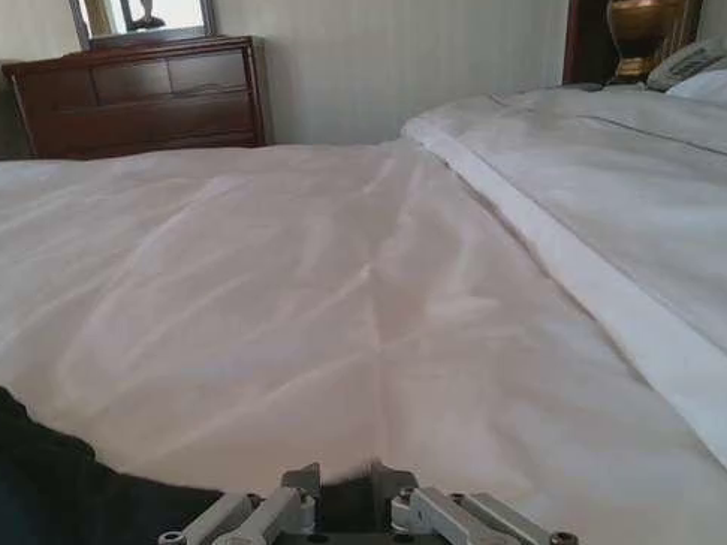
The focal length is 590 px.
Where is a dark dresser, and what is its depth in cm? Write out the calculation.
Position in the image: (190, 93)
Edge pixels: (19, 107), (260, 90)
Size in the image = sqrt((260 - 19)**2 + (107 - 90)**2) = 242 px
True size ~ 112.2 cm
Distance from the camera = focal length * true size / size in the image = 590 * 112.2 / 242 = 273.5 cm
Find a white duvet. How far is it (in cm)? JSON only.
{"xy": [226, 315], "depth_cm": 48.2}
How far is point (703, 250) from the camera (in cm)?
36.5
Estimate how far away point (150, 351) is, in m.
0.443
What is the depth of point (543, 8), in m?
2.885
